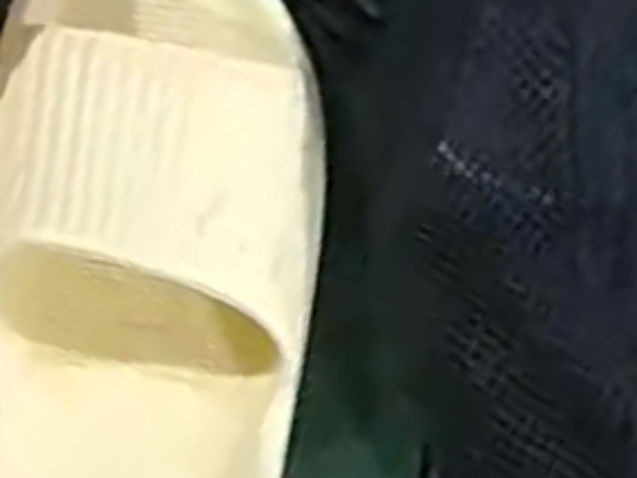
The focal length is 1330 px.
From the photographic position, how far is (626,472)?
0.434 meters

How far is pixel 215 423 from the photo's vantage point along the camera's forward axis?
398 millimetres

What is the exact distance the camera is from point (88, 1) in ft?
1.439

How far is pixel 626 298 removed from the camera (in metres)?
0.442

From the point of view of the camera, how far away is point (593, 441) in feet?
1.434

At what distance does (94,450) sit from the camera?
1.292 ft

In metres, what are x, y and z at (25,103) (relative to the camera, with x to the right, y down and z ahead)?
(-0.087, -0.040, 0.390)

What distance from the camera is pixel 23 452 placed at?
39.0cm

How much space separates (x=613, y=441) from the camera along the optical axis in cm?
43.7

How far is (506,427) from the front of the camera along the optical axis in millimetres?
437

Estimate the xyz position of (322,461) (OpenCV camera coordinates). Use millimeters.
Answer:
(1, 71, 426)

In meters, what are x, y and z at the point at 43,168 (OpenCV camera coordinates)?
(-0.079, -0.021, 0.380)

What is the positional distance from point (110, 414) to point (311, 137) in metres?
0.108
